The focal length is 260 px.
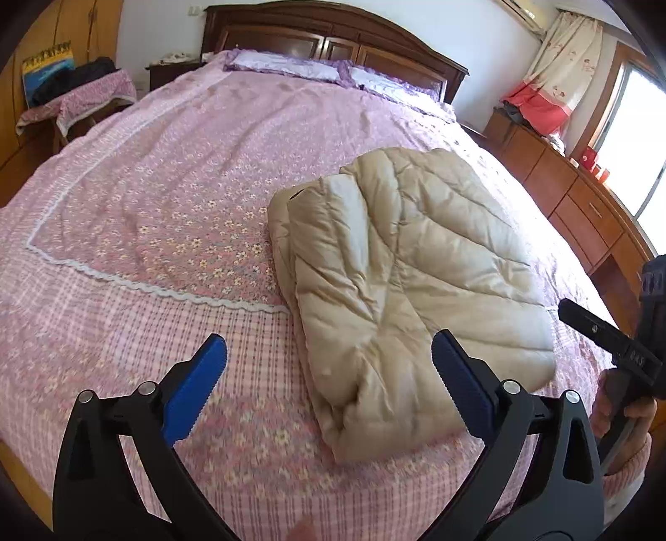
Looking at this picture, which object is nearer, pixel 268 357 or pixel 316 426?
pixel 316 426

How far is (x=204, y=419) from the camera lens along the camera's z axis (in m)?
0.14

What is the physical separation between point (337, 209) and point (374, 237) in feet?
0.12

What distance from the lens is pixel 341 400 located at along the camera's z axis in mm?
129

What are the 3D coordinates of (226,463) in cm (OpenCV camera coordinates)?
(-6.9, 12.8, 12.1)

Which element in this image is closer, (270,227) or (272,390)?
(272,390)

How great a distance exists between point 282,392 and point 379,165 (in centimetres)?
18.9

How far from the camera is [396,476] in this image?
0.14 m

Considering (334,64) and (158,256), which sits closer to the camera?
(158,256)

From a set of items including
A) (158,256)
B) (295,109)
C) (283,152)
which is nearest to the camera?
(158,256)

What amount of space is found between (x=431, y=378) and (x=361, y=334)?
0.05m

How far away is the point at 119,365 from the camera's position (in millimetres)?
130

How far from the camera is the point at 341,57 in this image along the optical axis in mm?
1300

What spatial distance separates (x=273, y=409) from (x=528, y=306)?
220 mm

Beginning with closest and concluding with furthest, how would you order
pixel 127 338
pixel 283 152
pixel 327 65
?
pixel 127 338 < pixel 283 152 < pixel 327 65

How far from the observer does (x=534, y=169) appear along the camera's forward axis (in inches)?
52.57

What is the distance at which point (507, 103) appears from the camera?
1416 millimetres

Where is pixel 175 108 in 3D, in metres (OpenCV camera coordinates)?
(-0.424, -0.434, 0.485)

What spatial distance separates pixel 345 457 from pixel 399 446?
3.3cm

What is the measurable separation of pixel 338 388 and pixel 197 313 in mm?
129

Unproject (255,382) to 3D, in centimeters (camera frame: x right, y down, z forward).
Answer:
(-5.5, 8.0, 16.4)

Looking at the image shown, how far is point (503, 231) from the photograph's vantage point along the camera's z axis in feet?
0.70

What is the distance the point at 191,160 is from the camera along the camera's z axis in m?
0.33
